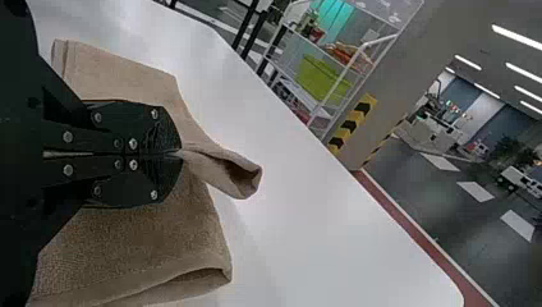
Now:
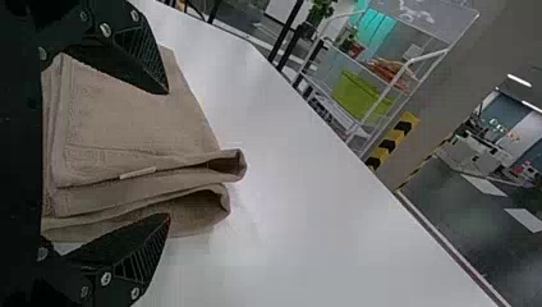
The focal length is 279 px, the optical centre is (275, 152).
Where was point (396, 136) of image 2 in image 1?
[356, 116]
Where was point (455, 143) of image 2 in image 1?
[415, 124]
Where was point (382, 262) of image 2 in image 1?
[314, 202]
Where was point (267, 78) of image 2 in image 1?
[227, 61]
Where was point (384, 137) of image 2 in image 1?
[345, 118]
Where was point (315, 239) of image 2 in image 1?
[259, 184]
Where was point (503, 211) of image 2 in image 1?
[455, 185]
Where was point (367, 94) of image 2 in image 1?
[327, 76]
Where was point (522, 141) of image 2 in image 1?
[474, 120]
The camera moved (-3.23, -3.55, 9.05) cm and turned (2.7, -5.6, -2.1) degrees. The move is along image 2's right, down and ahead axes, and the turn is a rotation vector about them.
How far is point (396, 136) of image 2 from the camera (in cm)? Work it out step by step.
In image 1: (356, 116)
Lens distortion: small
With the camera's turn undone = (356, 116) rotated by (-2.7, 5.6, 2.1) degrees = (387, 132)
Parallax in x = 387 − 396 = -9 px, too small to triangulate
Depth ≈ 221.6 cm
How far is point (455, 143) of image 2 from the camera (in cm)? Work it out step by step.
In image 1: (415, 124)
Lens distortion: small
With the camera's turn undone = (415, 124) rotated by (-2.7, 5.6, 2.1) degrees = (451, 142)
Parallax in x = 451 − 455 = -4 px, too small to triangulate
Depth ≈ 594.1 cm
